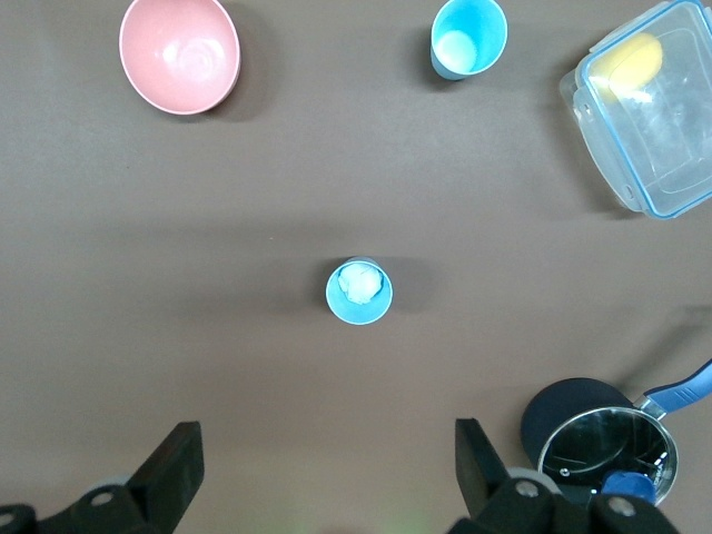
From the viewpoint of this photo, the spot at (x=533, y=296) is 579 mm away.
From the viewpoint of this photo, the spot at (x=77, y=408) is 646 mm away.
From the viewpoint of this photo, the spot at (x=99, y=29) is 523 mm away.
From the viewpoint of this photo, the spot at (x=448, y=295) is 584 mm away.
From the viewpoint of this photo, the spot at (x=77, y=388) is 638 mm away.
